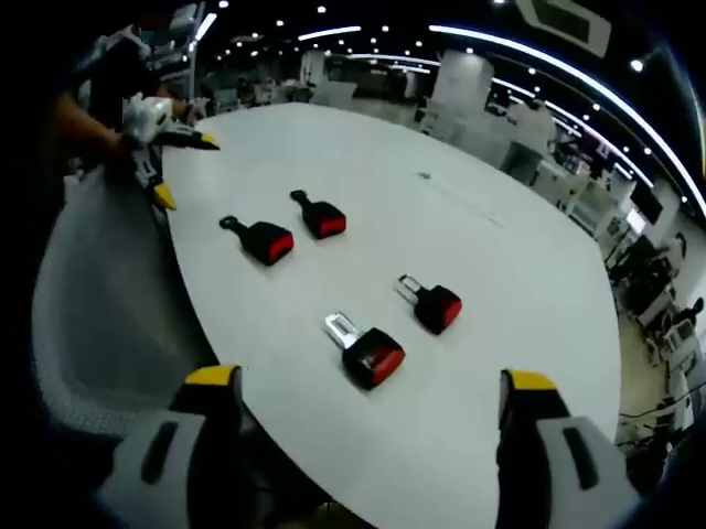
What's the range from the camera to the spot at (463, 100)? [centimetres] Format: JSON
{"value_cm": 353.0}
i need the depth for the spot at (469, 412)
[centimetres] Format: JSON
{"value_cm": 19.1}
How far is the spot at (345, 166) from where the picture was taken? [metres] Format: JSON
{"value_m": 0.559}
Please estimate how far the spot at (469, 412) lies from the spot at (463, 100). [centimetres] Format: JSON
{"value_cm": 533.4}
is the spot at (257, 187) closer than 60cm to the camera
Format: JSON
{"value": true}
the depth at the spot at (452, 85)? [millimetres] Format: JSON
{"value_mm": 3467}
